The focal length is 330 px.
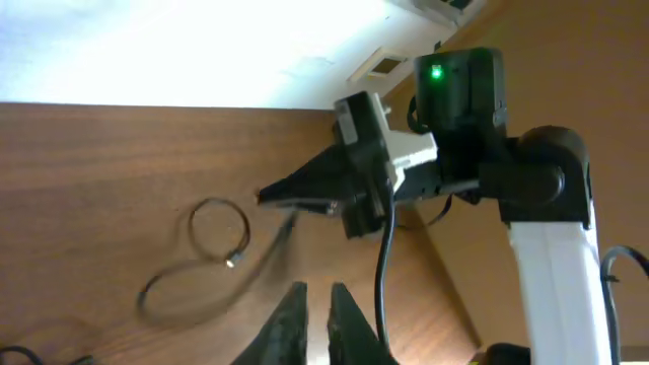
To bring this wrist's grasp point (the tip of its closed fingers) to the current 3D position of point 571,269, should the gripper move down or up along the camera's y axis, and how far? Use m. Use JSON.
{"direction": "down", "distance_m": 0.033}

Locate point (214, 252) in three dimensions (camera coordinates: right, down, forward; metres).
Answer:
(-0.201, 0.127, 0.597)

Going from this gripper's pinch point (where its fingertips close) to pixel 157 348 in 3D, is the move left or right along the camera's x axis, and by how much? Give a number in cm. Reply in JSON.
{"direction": "left", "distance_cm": 24.7}

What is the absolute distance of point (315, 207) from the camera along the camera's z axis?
0.954 ft

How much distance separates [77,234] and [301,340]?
0.554 m

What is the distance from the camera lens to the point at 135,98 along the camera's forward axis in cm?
61.5

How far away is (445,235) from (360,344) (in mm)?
1012

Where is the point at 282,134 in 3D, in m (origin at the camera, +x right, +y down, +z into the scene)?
(-0.109, -0.124, 0.838)

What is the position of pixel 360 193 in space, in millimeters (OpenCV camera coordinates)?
(27, 8, 252)

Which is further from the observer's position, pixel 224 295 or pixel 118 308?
pixel 224 295

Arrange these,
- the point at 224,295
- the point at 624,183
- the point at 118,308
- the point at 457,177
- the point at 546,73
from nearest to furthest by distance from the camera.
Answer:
the point at 457,177 → the point at 118,308 → the point at 224,295 → the point at 624,183 → the point at 546,73

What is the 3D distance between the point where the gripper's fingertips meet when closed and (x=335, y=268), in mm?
672

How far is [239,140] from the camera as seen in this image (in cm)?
74.8

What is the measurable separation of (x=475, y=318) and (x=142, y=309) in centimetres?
88.0

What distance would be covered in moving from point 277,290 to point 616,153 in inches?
30.67

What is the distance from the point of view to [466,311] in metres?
0.971

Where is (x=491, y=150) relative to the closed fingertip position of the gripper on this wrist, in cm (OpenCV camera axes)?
(13.3, -6.0, 16.6)

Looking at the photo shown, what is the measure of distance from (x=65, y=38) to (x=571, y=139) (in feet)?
1.987

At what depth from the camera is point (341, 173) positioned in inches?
10.10

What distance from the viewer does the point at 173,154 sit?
0.635 m

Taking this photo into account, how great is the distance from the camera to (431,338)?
83.5 centimetres

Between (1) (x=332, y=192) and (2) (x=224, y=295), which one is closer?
(1) (x=332, y=192)

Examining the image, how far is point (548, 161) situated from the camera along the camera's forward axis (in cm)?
23.5

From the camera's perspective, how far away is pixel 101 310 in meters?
0.463

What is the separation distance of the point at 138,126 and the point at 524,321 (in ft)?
3.397

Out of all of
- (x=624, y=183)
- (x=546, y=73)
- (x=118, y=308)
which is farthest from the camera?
(x=546, y=73)

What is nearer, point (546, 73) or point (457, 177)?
point (457, 177)
